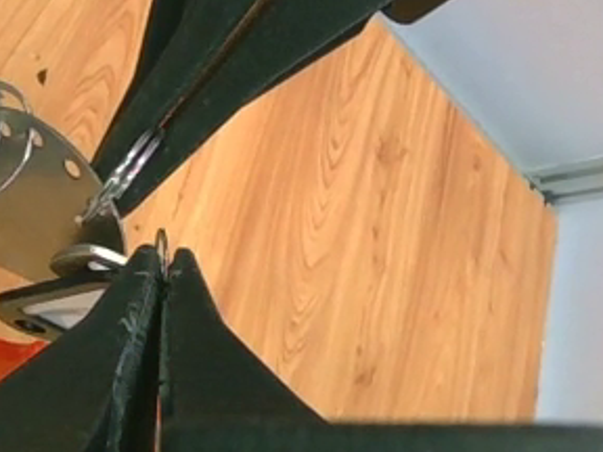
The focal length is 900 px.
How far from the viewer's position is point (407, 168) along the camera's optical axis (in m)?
0.769

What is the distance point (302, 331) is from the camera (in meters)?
0.640

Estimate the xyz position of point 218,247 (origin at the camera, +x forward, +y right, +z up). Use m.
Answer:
(0.589, -0.055, -0.014)

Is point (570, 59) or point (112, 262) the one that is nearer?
point (112, 262)

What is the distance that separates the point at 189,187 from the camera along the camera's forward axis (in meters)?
0.576

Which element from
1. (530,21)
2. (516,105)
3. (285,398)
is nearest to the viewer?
(285,398)

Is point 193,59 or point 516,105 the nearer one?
point 193,59

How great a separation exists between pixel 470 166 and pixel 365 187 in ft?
0.542

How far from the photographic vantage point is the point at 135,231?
53.6 cm

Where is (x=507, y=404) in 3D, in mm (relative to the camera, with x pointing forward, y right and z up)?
(834, 178, -156)

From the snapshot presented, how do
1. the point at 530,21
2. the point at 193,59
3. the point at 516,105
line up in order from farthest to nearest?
the point at 516,105, the point at 530,21, the point at 193,59

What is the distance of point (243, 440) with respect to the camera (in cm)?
3.4

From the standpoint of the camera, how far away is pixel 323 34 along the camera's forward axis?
15.3cm

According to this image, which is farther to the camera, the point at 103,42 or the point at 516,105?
the point at 516,105

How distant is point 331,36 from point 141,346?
7.3 cm

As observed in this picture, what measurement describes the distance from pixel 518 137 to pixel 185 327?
89.4 cm

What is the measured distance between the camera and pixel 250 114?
62.9 centimetres

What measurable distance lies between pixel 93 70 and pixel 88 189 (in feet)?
1.255

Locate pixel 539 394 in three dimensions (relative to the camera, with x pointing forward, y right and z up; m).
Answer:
(0.881, 0.217, -0.154)

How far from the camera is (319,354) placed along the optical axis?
2.133ft

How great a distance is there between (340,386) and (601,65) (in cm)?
40.4

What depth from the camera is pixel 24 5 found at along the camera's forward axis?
49.4 cm

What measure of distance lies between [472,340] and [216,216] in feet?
1.021
